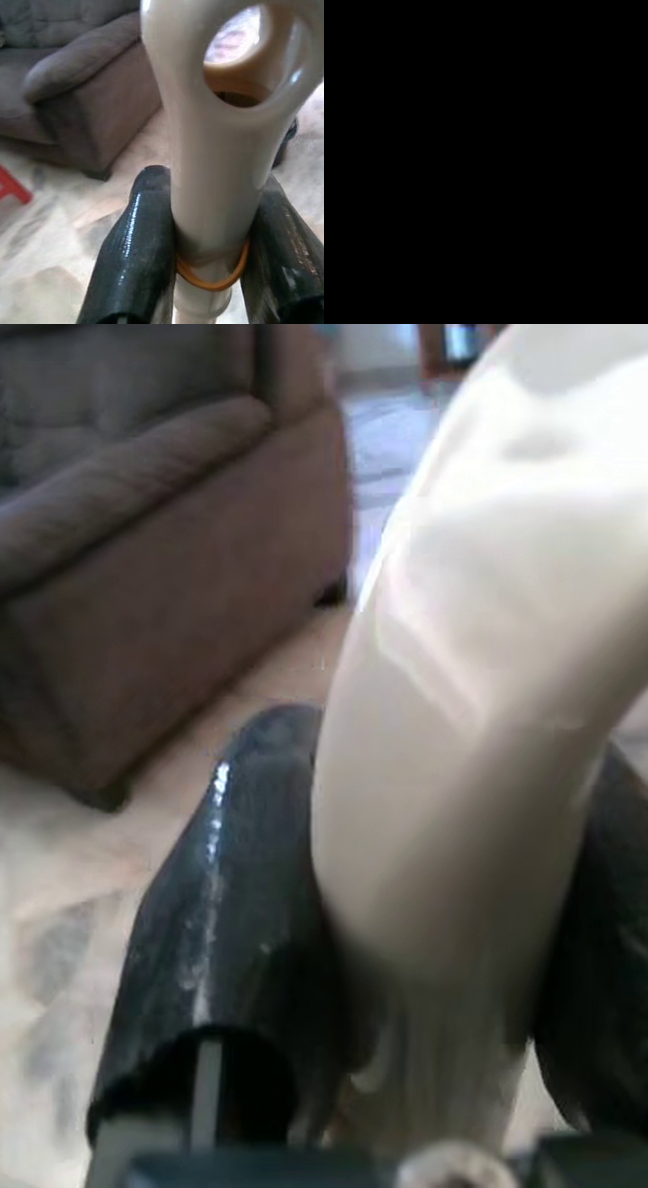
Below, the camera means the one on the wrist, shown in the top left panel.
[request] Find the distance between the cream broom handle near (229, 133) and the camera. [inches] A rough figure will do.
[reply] 3
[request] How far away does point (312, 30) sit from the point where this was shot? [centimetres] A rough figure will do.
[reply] 6
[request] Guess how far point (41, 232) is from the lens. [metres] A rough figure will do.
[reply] 1.11
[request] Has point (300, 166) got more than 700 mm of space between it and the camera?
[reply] yep
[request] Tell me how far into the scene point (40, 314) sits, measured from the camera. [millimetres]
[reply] 878
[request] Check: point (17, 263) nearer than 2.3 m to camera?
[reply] yep
